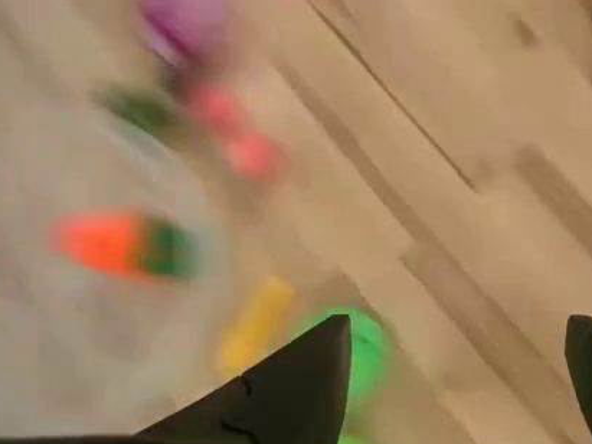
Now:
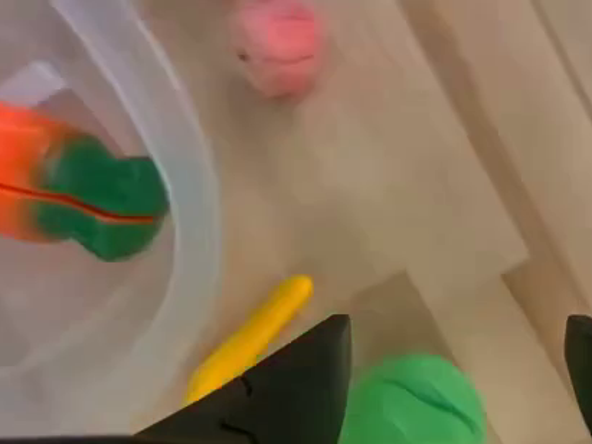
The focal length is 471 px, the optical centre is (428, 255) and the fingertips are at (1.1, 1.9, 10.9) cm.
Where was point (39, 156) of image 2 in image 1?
[148, 234]
